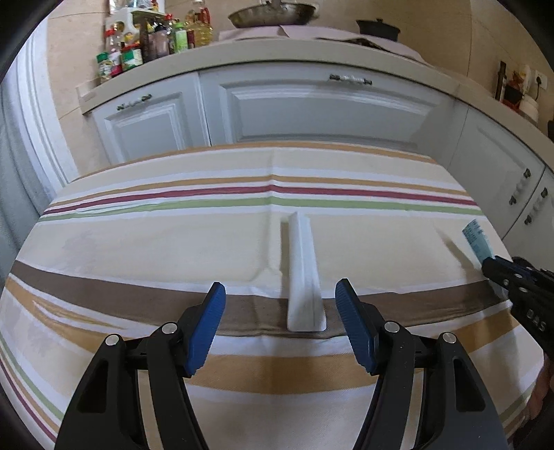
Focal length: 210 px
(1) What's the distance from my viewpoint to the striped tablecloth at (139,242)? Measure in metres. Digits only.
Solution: 0.17
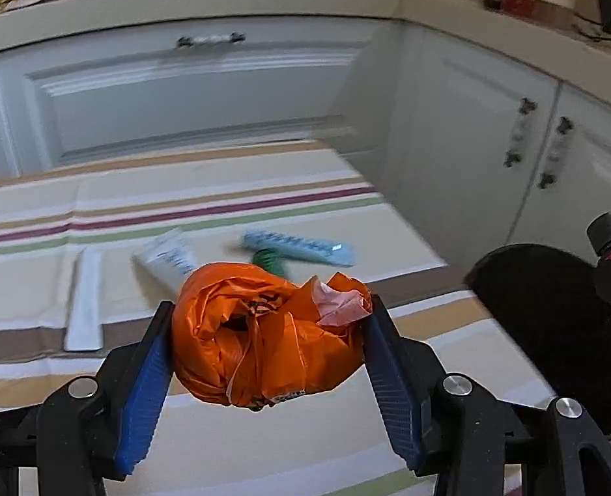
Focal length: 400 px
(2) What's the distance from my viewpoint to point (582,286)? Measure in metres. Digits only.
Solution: 0.43
